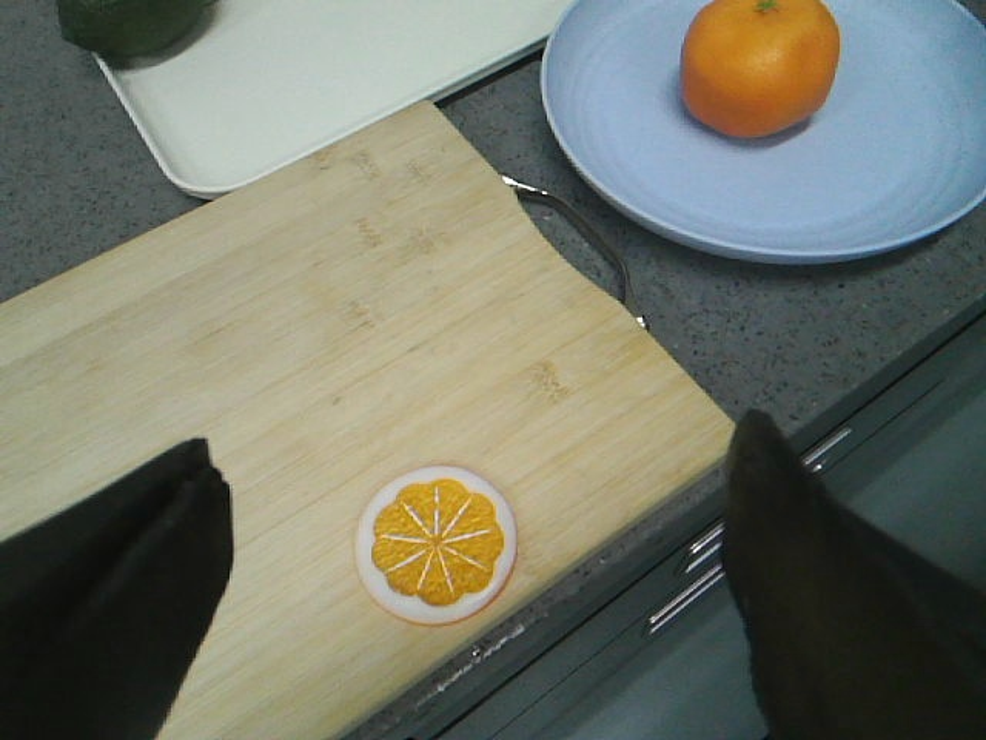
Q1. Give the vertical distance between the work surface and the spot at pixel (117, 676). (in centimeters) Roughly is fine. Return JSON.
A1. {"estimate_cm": 20}

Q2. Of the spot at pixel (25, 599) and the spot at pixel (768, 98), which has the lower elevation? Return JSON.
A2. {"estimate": "spot at pixel (768, 98)"}

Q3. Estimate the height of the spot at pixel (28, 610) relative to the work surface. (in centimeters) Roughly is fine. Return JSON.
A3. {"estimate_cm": 22}

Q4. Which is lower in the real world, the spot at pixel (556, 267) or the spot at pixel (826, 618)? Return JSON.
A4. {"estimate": "spot at pixel (556, 267)"}

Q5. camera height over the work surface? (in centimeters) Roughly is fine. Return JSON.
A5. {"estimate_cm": 29}

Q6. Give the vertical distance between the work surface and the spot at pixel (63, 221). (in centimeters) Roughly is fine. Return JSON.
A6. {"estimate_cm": 0}

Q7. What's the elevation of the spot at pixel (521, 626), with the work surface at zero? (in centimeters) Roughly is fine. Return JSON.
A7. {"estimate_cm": 0}

